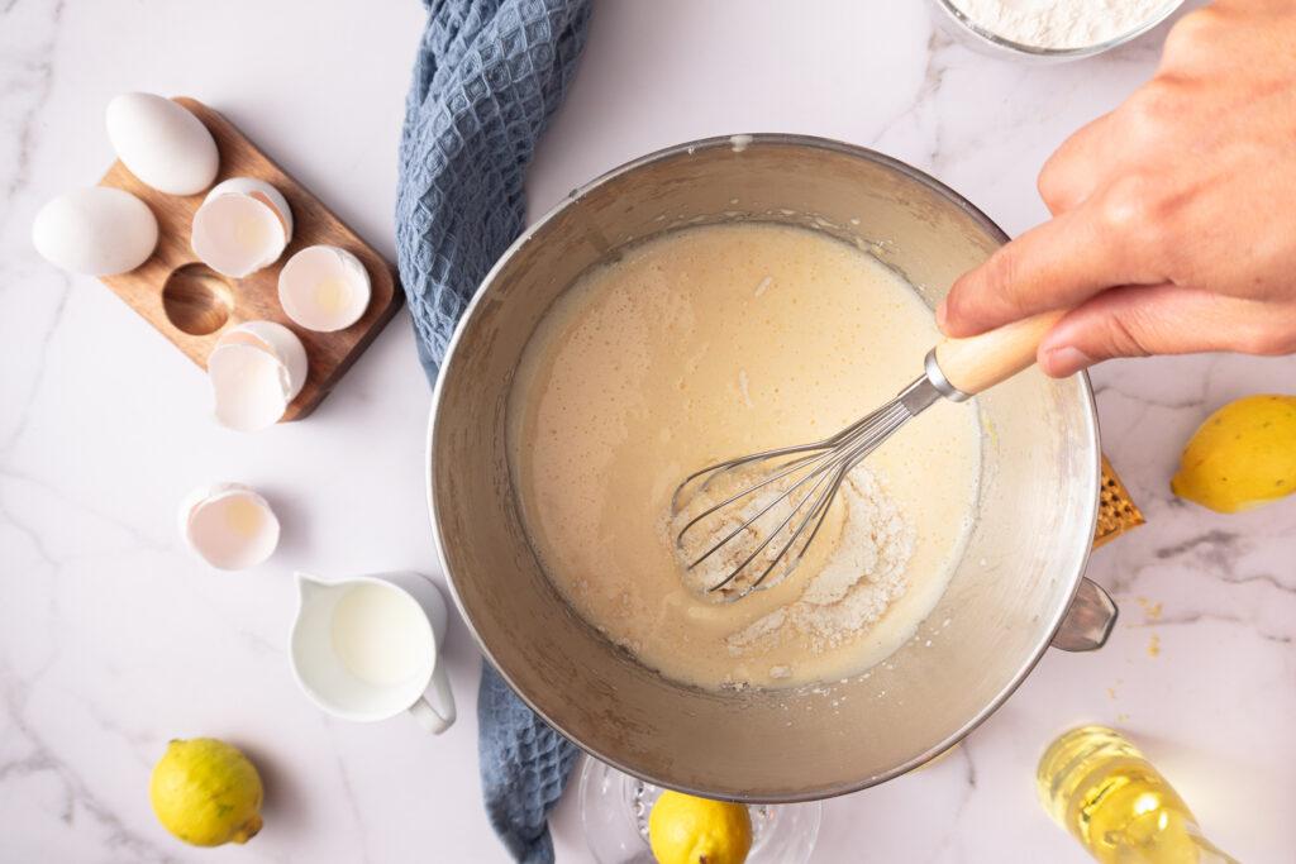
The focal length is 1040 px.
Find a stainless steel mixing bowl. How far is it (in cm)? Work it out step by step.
Position in the image: (754, 720)
Edge pixels: (532, 228), (972, 725)
Span in pixels = √((972 - 532)² + (725 - 228)²) = 664 px
Real span ≈ 24.8 cm
Distance from the camera = focal length × real span / span in pixels = 1040 × 24.8 / 664 = 38.8 cm
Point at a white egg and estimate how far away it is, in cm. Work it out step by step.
Position in the image: (95, 230)
Edge pixels: (32, 232), (157, 230)
Span in pixels = √((157 - 32)² + (232 - 230)²) = 125 px
Real span ≈ 5.2 cm
Distance from the camera = focal length × real span / span in pixels = 1040 × 5.2 / 125 = 43.3 cm
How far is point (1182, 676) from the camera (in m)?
0.456
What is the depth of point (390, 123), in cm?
45.9
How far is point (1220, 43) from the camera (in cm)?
29.2
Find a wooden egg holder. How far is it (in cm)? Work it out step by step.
Position in the image: (255, 294)
Edge pixels: (104, 175), (366, 345)
Span in pixels = √((366 - 104)² + (345 - 175)²) = 312 px
Real span ≈ 13.6 cm
Distance from the camera = focal length × real span / span in pixels = 1040 × 13.6 / 312 = 45.3 cm
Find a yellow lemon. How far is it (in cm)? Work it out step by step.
Position in the image: (206, 793)
Edge pixels: (160, 759), (258, 830)
Span in pixels = √((258 - 160)² + (830 - 759)²) = 121 px
Real span ≈ 5.4 cm
Distance from the camera = focal length × real span / span in pixels = 1040 × 5.4 / 121 = 46.4 cm
